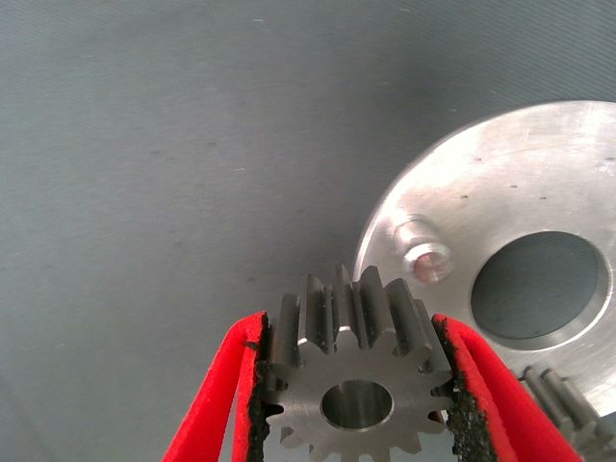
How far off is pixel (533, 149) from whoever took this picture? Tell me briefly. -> Looks like 5.2 in.
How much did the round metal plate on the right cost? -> Can't tell from the photo
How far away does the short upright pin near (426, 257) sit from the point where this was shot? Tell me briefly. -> It's roughly 5.5 in from the lens.
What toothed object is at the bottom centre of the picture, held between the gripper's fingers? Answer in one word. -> Gear
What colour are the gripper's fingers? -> The gripper's fingers are red with black on their inner sides.
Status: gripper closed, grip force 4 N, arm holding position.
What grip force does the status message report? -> The reported grip force is 4 N.
